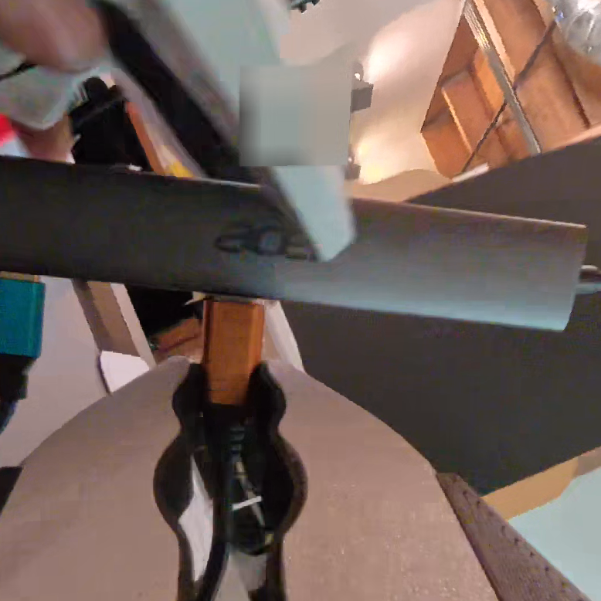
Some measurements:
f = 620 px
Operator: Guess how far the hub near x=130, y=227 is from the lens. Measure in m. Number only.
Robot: 0.12
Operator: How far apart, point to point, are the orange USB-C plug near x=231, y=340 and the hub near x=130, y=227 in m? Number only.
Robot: 0.03
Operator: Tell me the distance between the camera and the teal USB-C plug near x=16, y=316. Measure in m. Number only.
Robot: 0.11
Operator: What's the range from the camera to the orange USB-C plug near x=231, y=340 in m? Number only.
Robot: 0.12
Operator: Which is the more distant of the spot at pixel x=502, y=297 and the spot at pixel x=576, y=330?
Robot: spot at pixel x=576, y=330
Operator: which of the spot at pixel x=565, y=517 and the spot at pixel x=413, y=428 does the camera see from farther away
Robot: spot at pixel x=565, y=517
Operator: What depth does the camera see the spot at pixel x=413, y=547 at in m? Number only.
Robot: 0.08
